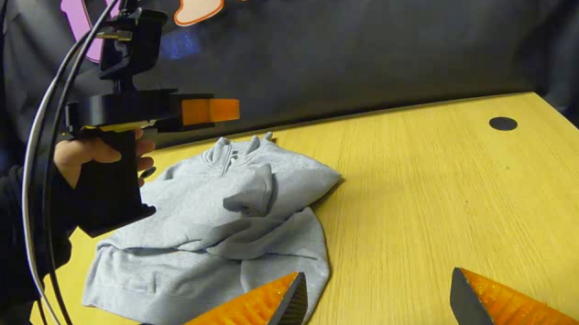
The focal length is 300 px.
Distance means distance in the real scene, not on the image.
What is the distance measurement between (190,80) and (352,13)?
41.9 cm

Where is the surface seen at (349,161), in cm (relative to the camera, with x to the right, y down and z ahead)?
(10.4, -0.2, 50.7)

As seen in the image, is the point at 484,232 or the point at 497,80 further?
the point at 497,80

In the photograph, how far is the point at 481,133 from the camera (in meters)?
0.439

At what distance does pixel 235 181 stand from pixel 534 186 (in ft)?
1.575

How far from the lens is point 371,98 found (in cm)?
61.7

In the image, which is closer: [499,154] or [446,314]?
[446,314]

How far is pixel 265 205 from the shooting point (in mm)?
409

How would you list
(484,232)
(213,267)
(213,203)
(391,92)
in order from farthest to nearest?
(391,92), (213,203), (213,267), (484,232)

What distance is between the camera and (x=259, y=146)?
63.7cm

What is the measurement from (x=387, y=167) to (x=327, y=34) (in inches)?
13.27

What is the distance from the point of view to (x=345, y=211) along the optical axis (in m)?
0.403

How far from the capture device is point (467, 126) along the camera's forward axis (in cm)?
47.2

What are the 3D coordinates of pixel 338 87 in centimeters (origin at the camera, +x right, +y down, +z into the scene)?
(10.2, -18.7, 62.0)

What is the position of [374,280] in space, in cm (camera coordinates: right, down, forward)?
(8.5, 14.9, 29.0)

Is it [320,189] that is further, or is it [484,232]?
[320,189]

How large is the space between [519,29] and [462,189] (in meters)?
0.443

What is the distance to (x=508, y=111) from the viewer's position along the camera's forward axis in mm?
464

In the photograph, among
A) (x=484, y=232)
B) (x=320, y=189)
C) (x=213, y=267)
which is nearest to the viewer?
(x=484, y=232)

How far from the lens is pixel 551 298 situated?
17.0 centimetres

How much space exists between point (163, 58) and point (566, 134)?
35.18 inches

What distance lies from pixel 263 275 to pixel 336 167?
0.811ft

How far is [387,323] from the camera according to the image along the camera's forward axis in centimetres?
23.9
